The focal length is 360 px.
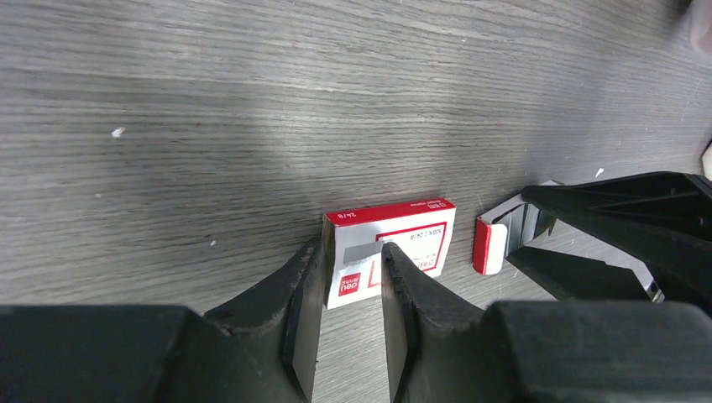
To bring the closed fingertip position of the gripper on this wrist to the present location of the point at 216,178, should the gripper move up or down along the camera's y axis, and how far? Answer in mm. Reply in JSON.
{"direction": "up", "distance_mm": 26}

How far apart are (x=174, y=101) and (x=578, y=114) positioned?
0.23 meters

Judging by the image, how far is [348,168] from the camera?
0.14 m

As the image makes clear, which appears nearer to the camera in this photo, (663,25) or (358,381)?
(358,381)

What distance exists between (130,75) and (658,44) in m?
0.33

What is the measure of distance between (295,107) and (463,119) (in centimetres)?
8.6

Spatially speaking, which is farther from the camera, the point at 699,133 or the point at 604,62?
the point at 699,133

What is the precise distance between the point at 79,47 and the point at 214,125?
0.04m

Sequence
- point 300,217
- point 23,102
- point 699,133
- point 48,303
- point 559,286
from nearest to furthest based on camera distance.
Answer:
point 23,102 → point 48,303 → point 300,217 → point 559,286 → point 699,133

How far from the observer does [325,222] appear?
5.75 inches

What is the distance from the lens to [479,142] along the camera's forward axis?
7.24 inches

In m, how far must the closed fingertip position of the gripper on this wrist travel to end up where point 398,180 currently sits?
0.04

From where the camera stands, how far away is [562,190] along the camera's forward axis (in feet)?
0.68

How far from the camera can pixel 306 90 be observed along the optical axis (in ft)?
0.40

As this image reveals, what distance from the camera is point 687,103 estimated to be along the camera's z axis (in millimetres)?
333

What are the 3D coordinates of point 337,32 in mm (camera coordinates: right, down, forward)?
(-6, -57, 120)

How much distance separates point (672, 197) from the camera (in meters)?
0.18

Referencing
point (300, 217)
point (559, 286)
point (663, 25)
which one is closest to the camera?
point (300, 217)

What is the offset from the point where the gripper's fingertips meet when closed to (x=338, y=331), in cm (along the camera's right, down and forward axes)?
(-0.6, 4.6, 3.1)

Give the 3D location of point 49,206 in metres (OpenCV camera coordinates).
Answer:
(-0.081, 0.001, 0.094)

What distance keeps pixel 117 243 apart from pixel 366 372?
0.503 feet

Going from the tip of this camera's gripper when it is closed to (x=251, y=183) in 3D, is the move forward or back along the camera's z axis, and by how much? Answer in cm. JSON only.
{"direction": "back", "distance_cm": 2.6}

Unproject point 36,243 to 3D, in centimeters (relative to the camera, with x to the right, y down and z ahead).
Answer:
(-8.6, 1.1, 9.6)

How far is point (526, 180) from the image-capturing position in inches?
8.87

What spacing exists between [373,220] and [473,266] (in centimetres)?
10.6

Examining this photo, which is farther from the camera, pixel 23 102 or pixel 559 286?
pixel 559 286

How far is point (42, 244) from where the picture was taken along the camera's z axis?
97 millimetres
